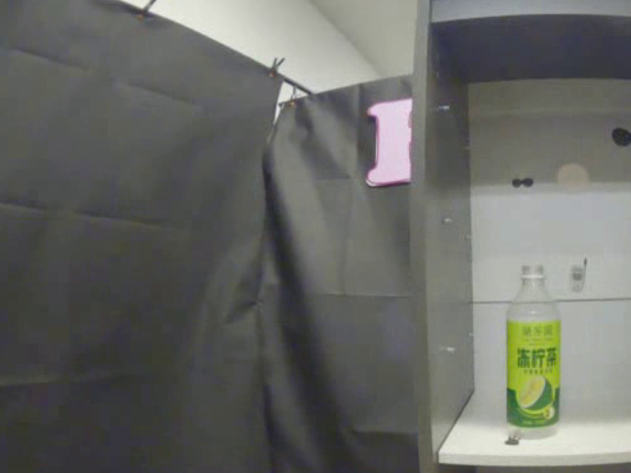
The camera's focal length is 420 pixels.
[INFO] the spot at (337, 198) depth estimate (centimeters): 122.3
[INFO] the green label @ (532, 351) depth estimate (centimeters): 38.4
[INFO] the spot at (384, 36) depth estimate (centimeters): 258.3
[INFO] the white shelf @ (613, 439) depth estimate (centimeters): 30.7
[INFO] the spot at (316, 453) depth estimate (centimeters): 101.6
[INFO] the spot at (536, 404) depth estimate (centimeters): 37.0
